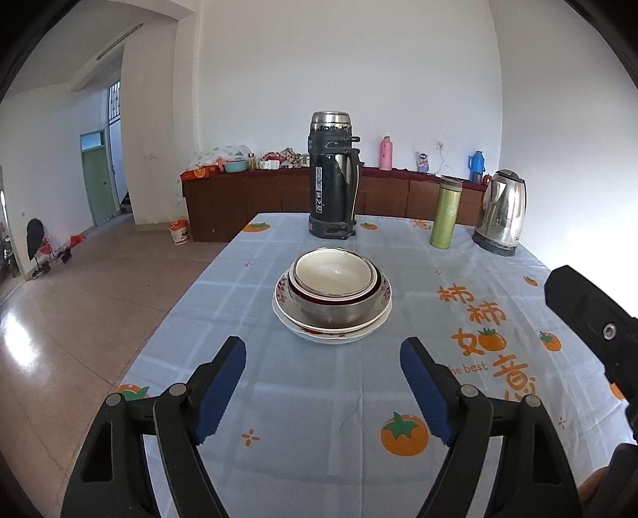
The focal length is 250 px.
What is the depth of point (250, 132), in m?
2.377
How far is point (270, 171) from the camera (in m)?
2.240
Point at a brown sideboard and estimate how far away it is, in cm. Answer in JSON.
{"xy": [220, 202], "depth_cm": 241.5}
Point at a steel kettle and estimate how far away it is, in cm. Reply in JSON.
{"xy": [499, 225], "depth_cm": 57.8}
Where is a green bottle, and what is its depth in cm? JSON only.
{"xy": [450, 189], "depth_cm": 53.1}
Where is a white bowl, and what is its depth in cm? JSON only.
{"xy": [324, 272], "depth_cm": 34.4}
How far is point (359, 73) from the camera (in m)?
1.913
